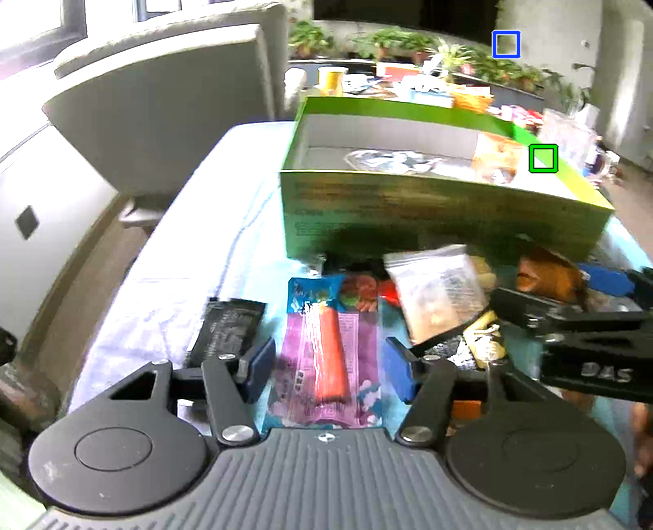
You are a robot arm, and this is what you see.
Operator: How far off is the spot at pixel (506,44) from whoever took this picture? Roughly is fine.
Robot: 181 centimetres
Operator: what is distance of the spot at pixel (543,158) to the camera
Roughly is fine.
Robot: 26 centimetres
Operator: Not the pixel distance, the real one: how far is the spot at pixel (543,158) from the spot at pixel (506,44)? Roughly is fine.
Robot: 286 centimetres
